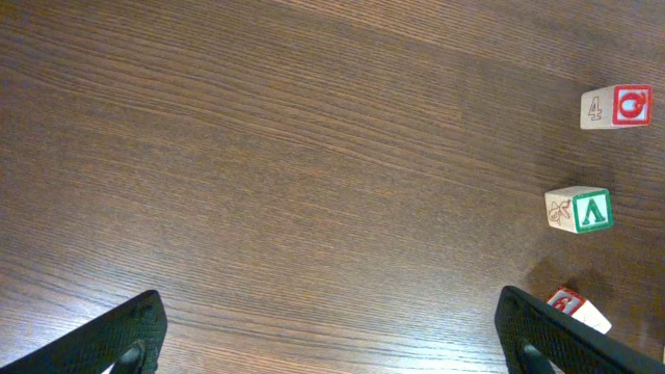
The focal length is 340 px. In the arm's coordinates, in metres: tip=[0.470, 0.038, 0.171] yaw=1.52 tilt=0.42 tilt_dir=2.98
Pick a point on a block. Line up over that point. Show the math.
Block: pixel (617, 105)
Spot straight below the gripper: (321, 220)
Error right in the image ≈ 0.220 m
Error up in the image ≈ 0.090 m
Image right, in the arm's axes = (cos(yaw), sin(yaw)) = (cos(1.52), sin(1.52)) = (0.051, 0.999)
Image up, in the arm's axes = (-sin(yaw), cos(yaw)) = (-0.999, 0.051)
Move = error right * image right + error up * image up = 0.220 * (0.051, 0.999) + 0.090 * (-0.999, 0.051) = (-0.079, 0.224) m
Target = tip + move = (0.470, 0.038) + (-0.079, 0.224) = (0.391, 0.262) m
Distance to move = sqrt((-0.079)^2 + 0.224^2) = 0.238 m
Lined up to begin with (within 0.02 m)? 0.238 >= 0.02, so no
